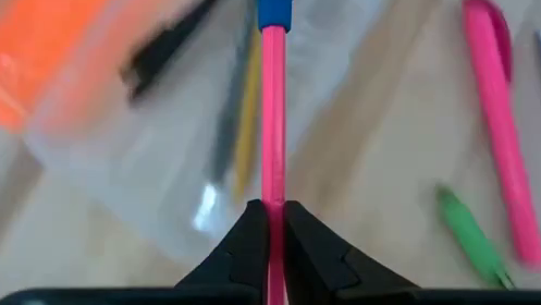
Query: Camera-to-spot at (5, 267) range? No need to be exact. Write numbers in words.
Result: Twenty-one centimetres
Query: Taking depth into account, what's the distance between the spot at (135, 223) and the spot at (161, 132)? No need to be exact. Write numbers in words.
Result: Six centimetres
Query: distance from camera to the spot at (10, 20)? No need to be exact. Write numbers in words.
Result: Twenty-five centimetres
Query: Depth comparison between the spot at (238, 32) and the spot at (302, 249): which is farther?
Result: The spot at (238, 32)
Query: What's the depth to the spot at (254, 151)? No need to be exact. Write numbers in words.
Result: Nineteen centimetres
Query: Depth of the spot at (161, 132) from the viewer? No need to be exact. Write numbers in words.
Result: Twenty-one centimetres
Query: How much distance separates the camera from the spot at (135, 223)? No need to be exact. Write numbers in words.
Result: Twenty centimetres
Query: how far away is the spot at (254, 151) from the spot at (10, 20)
No need to be exact. Write numbers in words.
Result: Twenty-two centimetres
